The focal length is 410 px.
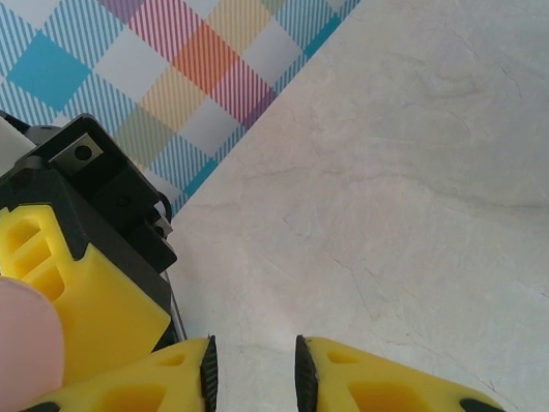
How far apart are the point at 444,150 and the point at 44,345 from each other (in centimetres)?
43.4

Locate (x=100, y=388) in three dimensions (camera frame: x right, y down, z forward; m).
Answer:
(-0.029, 0.031, 0.066)

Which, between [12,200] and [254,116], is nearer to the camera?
[12,200]

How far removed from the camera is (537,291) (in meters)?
0.321

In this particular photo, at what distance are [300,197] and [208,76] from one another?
0.305 metres

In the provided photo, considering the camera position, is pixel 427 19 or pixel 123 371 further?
pixel 427 19

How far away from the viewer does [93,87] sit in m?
0.631

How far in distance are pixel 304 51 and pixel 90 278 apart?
731 millimetres

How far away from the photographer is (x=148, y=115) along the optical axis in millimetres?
690

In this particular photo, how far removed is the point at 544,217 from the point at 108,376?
370 mm

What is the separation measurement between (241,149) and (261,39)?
0.197 m

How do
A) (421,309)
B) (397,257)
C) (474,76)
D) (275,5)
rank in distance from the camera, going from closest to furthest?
(421,309), (397,257), (474,76), (275,5)

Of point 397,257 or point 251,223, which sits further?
point 251,223

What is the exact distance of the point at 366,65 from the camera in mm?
588

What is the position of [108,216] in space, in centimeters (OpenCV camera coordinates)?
(-6.6, 0.4, 15.7)

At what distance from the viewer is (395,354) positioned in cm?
36.5

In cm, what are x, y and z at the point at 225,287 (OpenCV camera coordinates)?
(-6.8, 11.1, 55.4)

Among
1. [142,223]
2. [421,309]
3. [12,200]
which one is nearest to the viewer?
[12,200]

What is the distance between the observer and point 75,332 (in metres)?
0.090

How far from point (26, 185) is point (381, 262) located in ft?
1.172

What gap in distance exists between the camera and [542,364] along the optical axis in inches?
11.69

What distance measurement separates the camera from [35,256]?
10.5 cm

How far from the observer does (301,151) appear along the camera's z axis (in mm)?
590
